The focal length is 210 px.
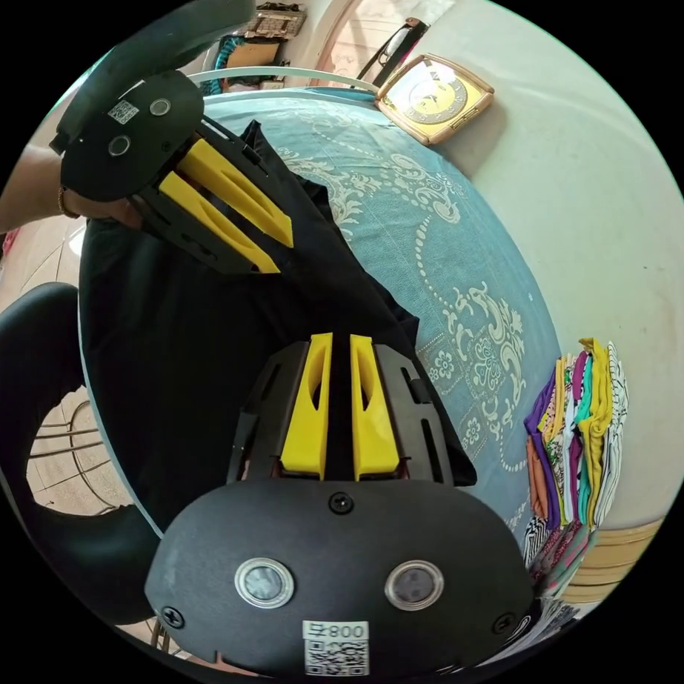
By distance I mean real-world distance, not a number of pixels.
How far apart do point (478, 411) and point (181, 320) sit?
491 mm

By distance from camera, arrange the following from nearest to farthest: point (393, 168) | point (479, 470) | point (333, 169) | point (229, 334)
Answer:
point (229, 334) → point (479, 470) → point (333, 169) → point (393, 168)

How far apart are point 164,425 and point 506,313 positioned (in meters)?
0.71

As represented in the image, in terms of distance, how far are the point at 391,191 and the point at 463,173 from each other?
611 mm

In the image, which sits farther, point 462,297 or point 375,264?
point 462,297

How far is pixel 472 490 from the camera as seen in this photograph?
28.3 cm

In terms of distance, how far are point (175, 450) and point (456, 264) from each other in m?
0.59

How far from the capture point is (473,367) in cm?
35.1

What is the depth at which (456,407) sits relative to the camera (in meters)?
0.31

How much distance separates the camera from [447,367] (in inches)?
12.85

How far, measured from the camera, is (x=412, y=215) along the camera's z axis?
0.40 metres

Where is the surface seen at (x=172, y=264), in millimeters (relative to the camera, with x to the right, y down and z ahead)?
(-220, -99, 203)

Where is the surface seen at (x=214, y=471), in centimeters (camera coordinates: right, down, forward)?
(-14.0, 14.3, 17.6)

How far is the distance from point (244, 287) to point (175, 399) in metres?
0.16

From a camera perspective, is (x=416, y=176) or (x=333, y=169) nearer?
(x=333, y=169)

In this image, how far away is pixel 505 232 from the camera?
589 millimetres

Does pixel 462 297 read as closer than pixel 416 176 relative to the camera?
Yes

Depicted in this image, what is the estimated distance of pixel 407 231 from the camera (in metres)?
0.38

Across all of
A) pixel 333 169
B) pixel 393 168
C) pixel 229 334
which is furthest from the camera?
pixel 393 168

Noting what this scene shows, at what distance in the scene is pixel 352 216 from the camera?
0.34 m

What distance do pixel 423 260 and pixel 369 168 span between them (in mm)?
289

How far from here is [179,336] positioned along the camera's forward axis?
196 millimetres

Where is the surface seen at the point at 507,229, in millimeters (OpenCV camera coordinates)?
(678, -459, 605)
